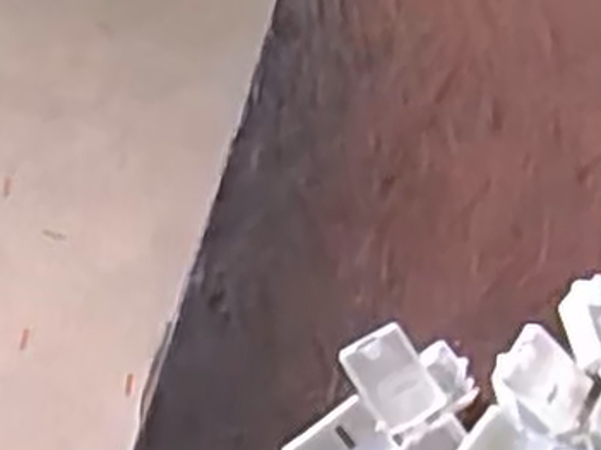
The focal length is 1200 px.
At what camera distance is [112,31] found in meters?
1.32

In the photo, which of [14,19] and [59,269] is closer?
[59,269]

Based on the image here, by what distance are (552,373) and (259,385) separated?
82mm

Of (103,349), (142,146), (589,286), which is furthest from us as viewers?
(142,146)

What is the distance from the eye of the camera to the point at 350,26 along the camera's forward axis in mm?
403

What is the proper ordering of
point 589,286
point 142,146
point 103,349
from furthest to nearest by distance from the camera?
point 142,146, point 103,349, point 589,286

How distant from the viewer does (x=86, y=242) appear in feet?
3.90

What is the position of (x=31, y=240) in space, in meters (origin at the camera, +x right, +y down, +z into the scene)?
(-0.266, 0.015, 1.187)

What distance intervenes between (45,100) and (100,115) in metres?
0.07

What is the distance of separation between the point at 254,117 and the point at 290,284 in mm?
61

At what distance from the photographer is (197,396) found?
343 mm

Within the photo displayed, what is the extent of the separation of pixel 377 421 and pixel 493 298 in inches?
2.43

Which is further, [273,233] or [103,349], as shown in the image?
[103,349]

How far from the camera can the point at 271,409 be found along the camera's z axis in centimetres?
34.1

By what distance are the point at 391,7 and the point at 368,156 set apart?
0.200 feet

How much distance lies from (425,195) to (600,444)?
0.09 m

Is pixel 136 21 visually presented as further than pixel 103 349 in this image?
Yes

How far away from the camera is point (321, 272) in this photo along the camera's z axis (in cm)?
36.4

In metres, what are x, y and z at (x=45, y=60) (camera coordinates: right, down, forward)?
(-0.278, -0.179, 1.308)

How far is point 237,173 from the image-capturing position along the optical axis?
0.38m

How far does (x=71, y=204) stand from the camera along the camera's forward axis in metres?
1.20

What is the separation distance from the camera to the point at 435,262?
1.202 ft

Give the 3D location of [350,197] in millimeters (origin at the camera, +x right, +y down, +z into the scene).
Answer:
(15, -8, 371)
